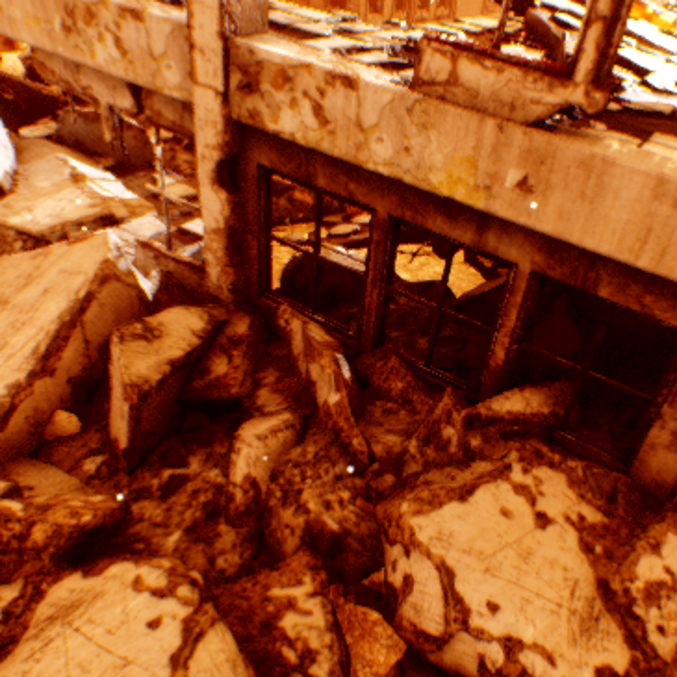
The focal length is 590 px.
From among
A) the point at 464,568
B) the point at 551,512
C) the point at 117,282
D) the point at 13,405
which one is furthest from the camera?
the point at 117,282

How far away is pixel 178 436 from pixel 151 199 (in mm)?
4916

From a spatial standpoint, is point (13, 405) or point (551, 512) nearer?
point (551, 512)

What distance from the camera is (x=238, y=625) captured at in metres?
4.14

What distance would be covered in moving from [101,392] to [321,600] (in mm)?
3334

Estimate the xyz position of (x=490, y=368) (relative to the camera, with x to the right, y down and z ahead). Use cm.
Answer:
(144, 28, 536)

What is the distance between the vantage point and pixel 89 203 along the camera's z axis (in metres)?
8.84

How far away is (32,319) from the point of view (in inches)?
243

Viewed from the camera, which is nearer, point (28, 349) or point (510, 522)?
point (510, 522)

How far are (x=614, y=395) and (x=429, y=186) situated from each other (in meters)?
3.28

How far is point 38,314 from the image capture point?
20.3 ft

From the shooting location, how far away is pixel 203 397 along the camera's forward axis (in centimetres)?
603

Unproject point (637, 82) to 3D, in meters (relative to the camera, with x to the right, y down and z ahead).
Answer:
(3.47, -2.96, 6.51)

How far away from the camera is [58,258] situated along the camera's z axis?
21.2 feet

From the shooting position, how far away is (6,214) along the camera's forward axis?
8713 millimetres

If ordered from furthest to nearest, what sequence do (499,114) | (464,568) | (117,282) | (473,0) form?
1. (473,0)
2. (117,282)
3. (499,114)
4. (464,568)

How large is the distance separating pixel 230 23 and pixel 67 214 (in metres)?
4.47

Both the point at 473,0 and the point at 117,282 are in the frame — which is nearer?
the point at 117,282

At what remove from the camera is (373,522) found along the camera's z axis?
4856 millimetres

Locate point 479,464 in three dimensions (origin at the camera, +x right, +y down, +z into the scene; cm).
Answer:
(120, 106, 483)

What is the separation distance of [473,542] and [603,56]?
3418 mm

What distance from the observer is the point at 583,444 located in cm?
520

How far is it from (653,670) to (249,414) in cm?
413
